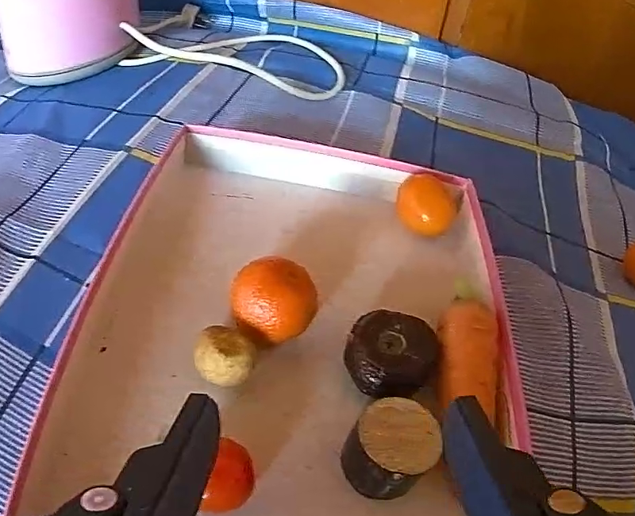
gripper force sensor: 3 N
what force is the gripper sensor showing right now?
the gripper force sensor reads 3 N.
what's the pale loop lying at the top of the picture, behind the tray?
a white cord or cable
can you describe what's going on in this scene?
a shallow box with a pink rim sits on a blue checked cloth, holding some fruit and veg along with a few dark, rounded objects. two dark gripper fingers reach in from the bottom of the view. behind the box there's a pink object, a white cord and some brown wood.
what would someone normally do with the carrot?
eat it or cook with it
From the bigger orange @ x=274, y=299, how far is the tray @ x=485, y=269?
Around 0.116 meters, point to point.
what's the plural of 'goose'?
geese
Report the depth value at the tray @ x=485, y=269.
Roughly 0.249 meters from the viewpoint.
